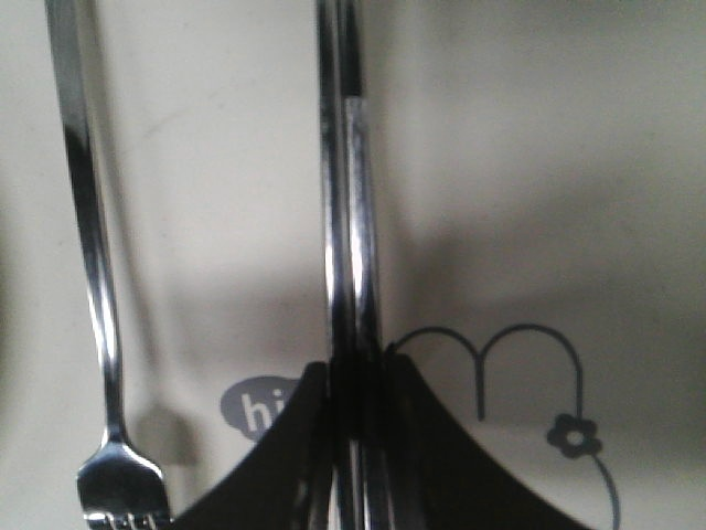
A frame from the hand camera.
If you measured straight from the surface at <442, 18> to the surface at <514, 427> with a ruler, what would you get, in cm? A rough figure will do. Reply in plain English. Straight-line distance, the surface at <442, 18> to the surface at <514, 427>: 10 cm.
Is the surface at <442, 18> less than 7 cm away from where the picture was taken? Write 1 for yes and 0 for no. 0
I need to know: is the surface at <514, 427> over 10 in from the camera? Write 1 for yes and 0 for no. 0
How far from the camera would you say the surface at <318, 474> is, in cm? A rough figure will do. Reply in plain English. The distance between the lens and the surface at <318, 474> is 8 cm.
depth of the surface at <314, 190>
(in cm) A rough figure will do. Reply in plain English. The surface at <314, 190> lies at roughly 13 cm from the camera.
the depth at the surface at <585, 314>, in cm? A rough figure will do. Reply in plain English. The surface at <585, 314> has a depth from the camera of 12 cm.
